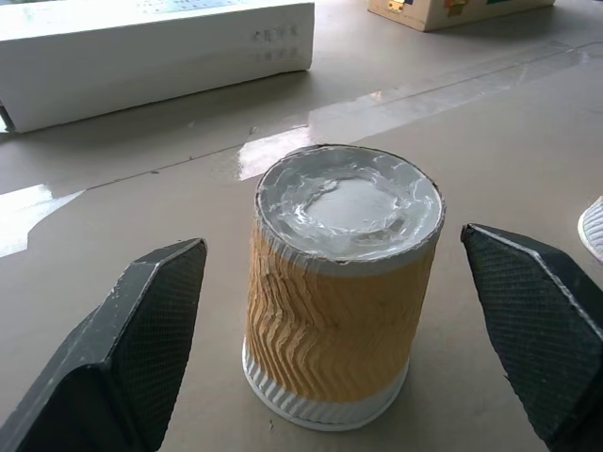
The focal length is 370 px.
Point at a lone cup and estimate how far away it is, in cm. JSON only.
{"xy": [339, 311], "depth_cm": 9.9}
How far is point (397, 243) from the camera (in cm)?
9.5
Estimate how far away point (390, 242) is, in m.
0.095
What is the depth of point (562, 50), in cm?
44.2
